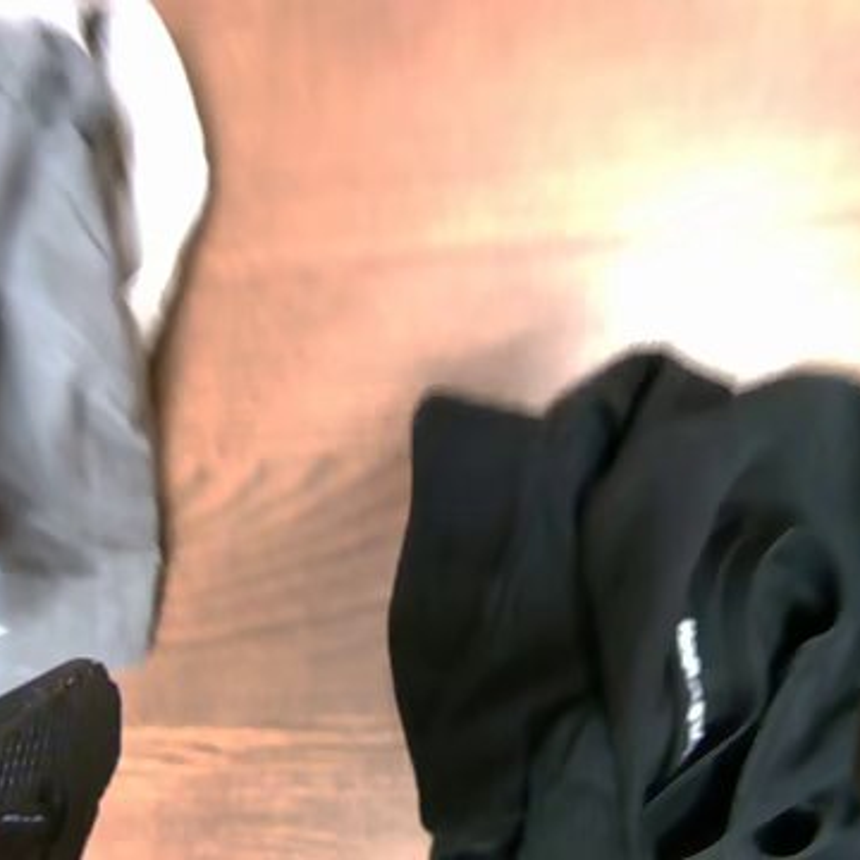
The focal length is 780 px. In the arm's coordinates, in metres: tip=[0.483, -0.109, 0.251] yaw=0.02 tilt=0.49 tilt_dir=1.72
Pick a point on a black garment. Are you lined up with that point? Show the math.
Black garment: pixel (794, 541)
Where the gripper would land: (524, 526)
Gap right in the image ≈ 0.111 m
Gap up in the image ≈ -0.002 m
Image right, in the arm's axes = (cos(yaw), sin(yaw)) = (cos(0.02), sin(0.02)) = (1.000, 0.020)
Image up, in the arm's axes = (-sin(yaw), cos(yaw)) = (-0.020, 1.000)
Move = gap right × image right + gap up × image up = 0.111 × (1.000, 0.020) + (-0.002) × (-0.020, 1.000) = (0.111, 0.000) m
Target = tip + move = (0.483, -0.109) + (0.111, 0.000) = (0.594, -0.109) m
Distance to move = √(0.111² + 0.000²) = 0.111 m
Lined up (within 0.02 m)? 0.111 ≥ 0.02, so no
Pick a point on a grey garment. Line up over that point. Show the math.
Grey garment: pixel (29, 357)
Where the gripper would land: (524, 526)
Gap right in the image ≈ -0.182 m
Gap up in the image ≈ 0.066 m
Image right, in the arm's axes = (cos(yaw), sin(yaw)) = (cos(0.02), sin(0.02)) = (1.000, 0.020)
Image up, in the arm's axes = (-sin(yaw), cos(yaw)) = (-0.020, 1.000)
Move = gap right × image right + gap up × image up = -0.182 × (1.000, 0.020) + 0.066 × (-0.020, 1.000) = (-0.183, 0.062) m
Target = tip + move = (0.483, -0.109) + (-0.183, 0.062) = (0.300, -0.047) m
Distance to move = √((-0.183)² + 0.062²) = 0.193 m
Lined up already (within 0.02 m)? 0.193 ≥ 0.02, so no
